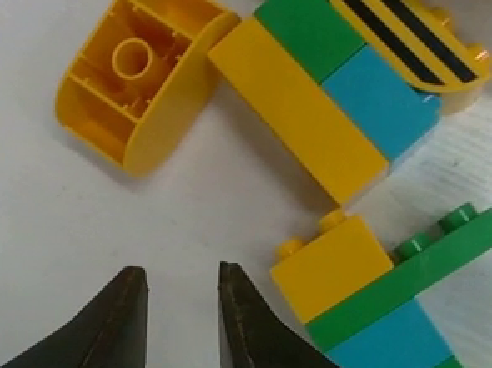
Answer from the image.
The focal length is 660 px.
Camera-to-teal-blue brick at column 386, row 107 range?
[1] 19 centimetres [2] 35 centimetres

1

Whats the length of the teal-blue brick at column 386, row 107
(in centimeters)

3 centimetres

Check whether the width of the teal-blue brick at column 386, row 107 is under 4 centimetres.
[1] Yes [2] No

1

